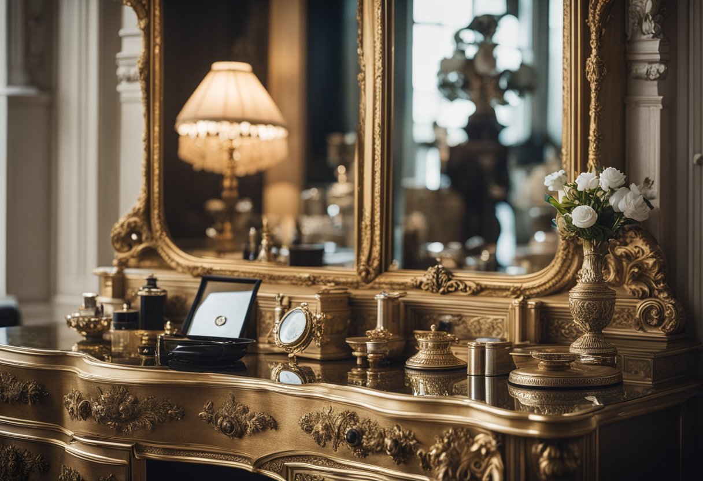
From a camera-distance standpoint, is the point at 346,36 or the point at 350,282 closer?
the point at 350,282

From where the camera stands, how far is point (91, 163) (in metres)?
4.38

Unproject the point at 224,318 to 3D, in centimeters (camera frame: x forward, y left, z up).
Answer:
(310, 45, -28)

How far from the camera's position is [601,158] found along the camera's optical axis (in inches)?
106

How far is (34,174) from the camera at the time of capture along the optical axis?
14.9 ft

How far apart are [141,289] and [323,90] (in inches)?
145

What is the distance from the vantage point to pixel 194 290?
340 cm

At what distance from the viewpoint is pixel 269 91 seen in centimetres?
536

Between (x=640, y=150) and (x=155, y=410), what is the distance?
171 cm

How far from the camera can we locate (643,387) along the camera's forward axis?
7.99 feet

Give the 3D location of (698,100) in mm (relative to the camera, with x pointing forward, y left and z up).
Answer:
(2666, -1065, 430)

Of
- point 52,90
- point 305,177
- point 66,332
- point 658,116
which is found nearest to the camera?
point 658,116

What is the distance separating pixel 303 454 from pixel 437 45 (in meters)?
2.17

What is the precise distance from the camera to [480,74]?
16.5ft

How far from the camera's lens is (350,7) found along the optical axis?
22.6ft

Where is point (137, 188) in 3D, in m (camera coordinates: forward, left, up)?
(3.79, 0.93, 0.23)

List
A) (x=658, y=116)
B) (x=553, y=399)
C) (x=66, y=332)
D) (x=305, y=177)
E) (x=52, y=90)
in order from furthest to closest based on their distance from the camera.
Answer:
(x=305, y=177) → (x=52, y=90) → (x=66, y=332) → (x=658, y=116) → (x=553, y=399)

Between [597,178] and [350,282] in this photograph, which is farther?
[350,282]

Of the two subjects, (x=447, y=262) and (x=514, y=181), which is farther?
(x=514, y=181)

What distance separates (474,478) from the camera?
2.13 meters

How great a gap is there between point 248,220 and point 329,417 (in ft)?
7.43

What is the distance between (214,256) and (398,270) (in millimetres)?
881

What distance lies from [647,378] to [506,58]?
11.3 ft
